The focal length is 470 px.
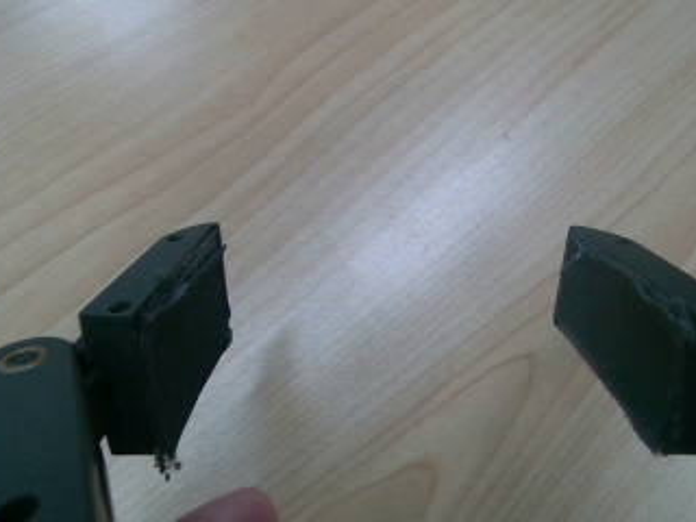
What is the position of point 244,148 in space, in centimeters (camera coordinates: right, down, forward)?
(-3.5, -3.8, 16.1)

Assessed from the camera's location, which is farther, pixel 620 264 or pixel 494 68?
pixel 494 68

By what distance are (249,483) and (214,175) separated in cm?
9.5

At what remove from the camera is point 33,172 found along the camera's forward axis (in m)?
0.160

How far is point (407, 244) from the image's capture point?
0.476 ft

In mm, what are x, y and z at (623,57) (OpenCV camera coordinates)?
(101, -75, 169)

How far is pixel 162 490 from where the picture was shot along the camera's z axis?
12.3cm

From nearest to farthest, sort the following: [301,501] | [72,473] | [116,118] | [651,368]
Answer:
[72,473] → [651,368] → [301,501] → [116,118]

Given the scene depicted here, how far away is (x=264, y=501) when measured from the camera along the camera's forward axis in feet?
0.371

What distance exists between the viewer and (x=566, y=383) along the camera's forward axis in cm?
12.8

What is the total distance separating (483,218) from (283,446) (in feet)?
0.293

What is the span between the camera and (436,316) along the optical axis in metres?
0.136

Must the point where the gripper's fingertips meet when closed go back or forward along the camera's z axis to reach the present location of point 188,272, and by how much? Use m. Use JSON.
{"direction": "back", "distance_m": 0.020}

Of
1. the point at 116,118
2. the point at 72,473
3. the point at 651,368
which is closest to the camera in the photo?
the point at 72,473

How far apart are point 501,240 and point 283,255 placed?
67 mm

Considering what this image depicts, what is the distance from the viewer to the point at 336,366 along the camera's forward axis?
133 mm

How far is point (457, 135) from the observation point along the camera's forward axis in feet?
0.521

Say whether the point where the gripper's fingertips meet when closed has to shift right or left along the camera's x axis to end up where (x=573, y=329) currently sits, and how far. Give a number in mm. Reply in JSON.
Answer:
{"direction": "right", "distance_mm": 40}

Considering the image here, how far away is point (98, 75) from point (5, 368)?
0.143 m

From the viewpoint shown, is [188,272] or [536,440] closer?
[188,272]

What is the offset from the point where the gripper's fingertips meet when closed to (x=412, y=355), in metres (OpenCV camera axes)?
(0.010, 0.031, 0.025)

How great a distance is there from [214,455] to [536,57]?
0.557ft

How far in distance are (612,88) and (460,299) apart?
0.098 metres

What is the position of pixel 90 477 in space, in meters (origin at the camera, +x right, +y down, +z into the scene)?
(-0.027, 0.023, 0.051)

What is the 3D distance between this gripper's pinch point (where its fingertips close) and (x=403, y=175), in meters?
0.053

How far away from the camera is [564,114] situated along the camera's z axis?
0.527 feet

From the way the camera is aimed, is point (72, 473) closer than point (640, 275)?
Yes
